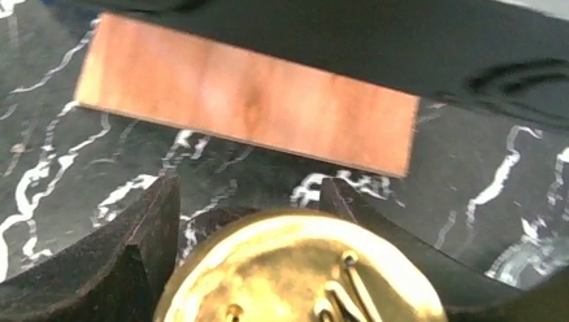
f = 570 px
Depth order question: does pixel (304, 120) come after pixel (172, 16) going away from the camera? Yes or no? yes
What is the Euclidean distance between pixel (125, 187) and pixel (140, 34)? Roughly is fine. 0.10 m
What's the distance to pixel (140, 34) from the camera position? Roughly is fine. 0.37 m
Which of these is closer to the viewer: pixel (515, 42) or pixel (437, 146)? pixel (515, 42)
